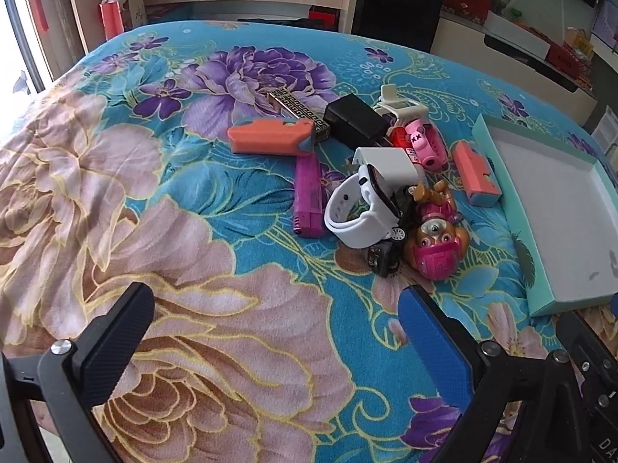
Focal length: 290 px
Is the width of the pink bar over 42mm? (Y/N)
N.
From where the camera sits, is the pink pup toy farther or closer than the black box at (352, 122)?
closer
From the viewpoint of the camera, is the orange case at (268, 139) to the right or left of the pink pup toy?
left
